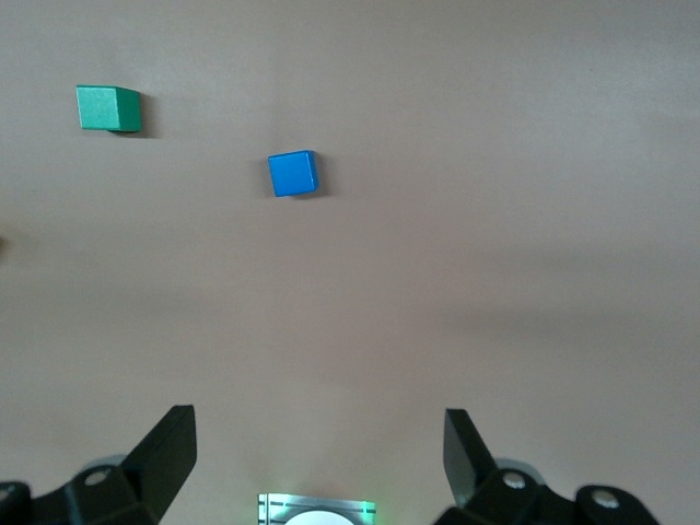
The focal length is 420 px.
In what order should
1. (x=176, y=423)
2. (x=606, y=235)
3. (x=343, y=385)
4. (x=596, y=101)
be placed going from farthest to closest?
(x=343, y=385)
(x=606, y=235)
(x=596, y=101)
(x=176, y=423)

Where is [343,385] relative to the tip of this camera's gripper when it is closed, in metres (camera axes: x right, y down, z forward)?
(-0.002, 0.122, 0.469)

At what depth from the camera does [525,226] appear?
559 mm

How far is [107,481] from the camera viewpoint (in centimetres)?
10.4

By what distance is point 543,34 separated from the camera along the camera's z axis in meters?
0.498

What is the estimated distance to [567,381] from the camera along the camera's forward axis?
61.5 cm

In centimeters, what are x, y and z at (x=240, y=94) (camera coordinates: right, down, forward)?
(-14.2, -21.4, 53.1)

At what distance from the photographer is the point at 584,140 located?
20.75 inches

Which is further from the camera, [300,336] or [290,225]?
[300,336]

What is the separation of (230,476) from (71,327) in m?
0.340

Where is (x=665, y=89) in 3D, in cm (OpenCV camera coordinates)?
(37.9, -21.2, 50.8)

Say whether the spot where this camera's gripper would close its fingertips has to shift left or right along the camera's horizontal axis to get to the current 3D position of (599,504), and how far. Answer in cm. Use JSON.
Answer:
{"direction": "right", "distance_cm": 6.6}

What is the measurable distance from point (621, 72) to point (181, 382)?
73.0 centimetres

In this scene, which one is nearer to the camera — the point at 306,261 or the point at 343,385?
the point at 306,261

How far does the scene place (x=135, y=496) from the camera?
0.107 m

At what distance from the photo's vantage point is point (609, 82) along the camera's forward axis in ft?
1.669

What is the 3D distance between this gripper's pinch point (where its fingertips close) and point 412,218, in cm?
42.6

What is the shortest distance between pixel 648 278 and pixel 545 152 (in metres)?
0.228

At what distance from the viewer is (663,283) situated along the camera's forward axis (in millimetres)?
570

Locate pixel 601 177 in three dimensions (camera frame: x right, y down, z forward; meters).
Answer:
(0.318, -0.111, 0.538)

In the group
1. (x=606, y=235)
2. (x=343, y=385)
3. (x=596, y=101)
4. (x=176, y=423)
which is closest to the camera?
(x=176, y=423)

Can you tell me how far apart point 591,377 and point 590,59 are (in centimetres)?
43.0

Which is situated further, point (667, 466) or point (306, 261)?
point (667, 466)

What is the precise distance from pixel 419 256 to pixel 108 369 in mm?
500

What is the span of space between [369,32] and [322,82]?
0.081 m

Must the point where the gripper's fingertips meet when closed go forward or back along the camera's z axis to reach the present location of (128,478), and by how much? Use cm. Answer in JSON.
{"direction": "back", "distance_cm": 5.2}

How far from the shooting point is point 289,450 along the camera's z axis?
66.7 cm
